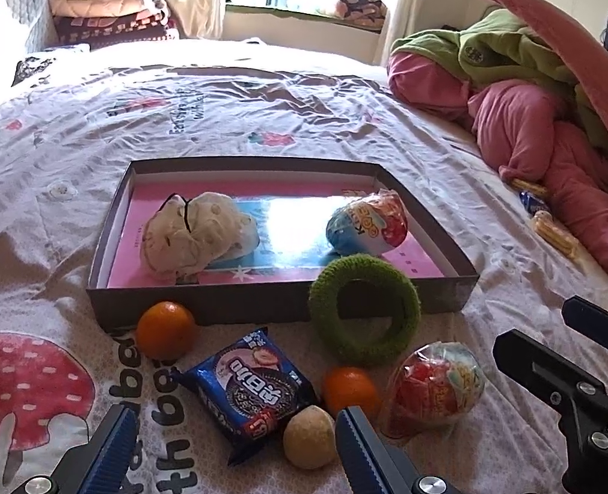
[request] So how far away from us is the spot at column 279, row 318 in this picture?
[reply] Looks like 25.5 cm.
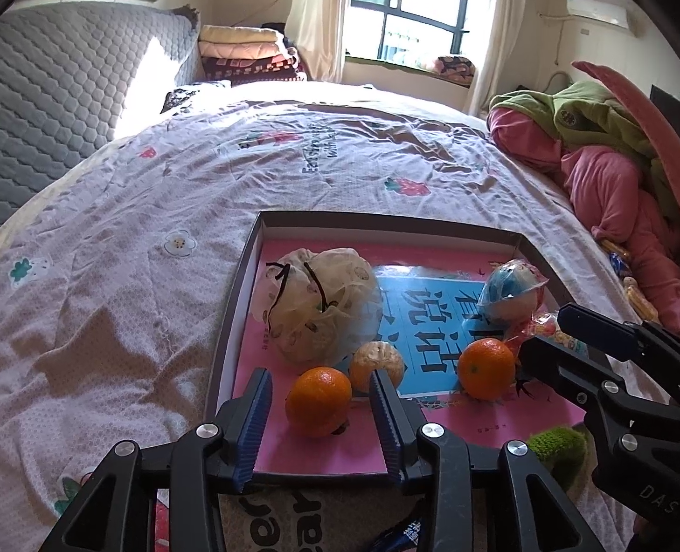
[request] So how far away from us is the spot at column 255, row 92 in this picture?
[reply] Looks like 91.5 cm.
